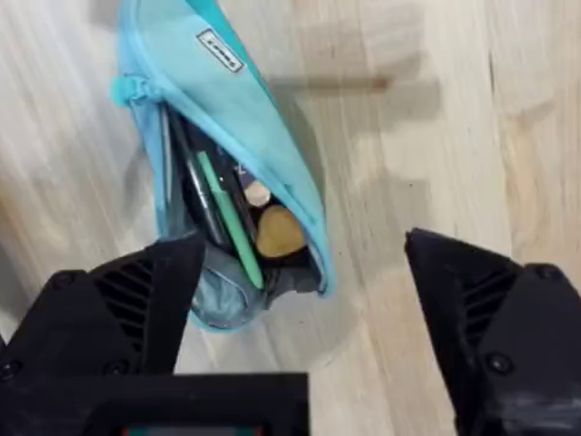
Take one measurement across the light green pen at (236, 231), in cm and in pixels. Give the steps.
Real span ≈ 11.1 cm
Edges: (203, 151), (260, 289)
Span in pixels = √((260 − 203)² + (289 − 151)²) = 149 px
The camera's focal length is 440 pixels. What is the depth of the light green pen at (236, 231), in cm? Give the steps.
Distance from the camera = focal length × real span ÷ span in pixels = 440 × 11.1 ÷ 149 = 32.8 cm
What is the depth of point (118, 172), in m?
0.346
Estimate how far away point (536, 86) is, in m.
0.339
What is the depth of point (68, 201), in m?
0.352
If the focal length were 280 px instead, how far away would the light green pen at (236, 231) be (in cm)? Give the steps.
Distance from the camera = focal length × real span ÷ span in pixels = 280 × 11.1 ÷ 149 = 20.9 cm
